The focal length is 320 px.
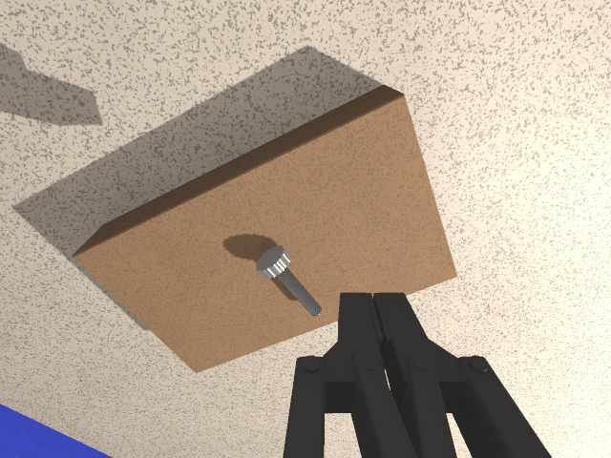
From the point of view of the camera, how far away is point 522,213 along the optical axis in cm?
22.8

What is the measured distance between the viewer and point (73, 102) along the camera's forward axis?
0.583ft

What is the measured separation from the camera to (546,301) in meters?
0.273

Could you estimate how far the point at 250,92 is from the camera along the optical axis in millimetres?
179

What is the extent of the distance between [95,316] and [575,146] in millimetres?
363

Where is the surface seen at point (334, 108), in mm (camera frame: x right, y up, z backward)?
(17, 69, -186)

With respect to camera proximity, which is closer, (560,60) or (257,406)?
(560,60)

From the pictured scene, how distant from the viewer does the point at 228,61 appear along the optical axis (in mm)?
171

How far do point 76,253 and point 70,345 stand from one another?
0.462ft

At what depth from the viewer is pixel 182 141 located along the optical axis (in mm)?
191

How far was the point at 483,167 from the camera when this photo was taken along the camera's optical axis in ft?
0.685

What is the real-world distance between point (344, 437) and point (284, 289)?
26.4 cm

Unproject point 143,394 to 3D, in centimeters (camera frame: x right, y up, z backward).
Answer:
(-15.6, -15.9, -31.1)

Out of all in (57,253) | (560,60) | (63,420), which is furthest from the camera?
(63,420)

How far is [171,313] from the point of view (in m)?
0.208

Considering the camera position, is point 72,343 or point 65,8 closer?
point 65,8

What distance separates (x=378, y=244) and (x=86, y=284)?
21.5cm

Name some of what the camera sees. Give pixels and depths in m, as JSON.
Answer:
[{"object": "box", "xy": [297, 201], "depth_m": 0.172}, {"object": "bolt", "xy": [277, 265], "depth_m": 0.171}]
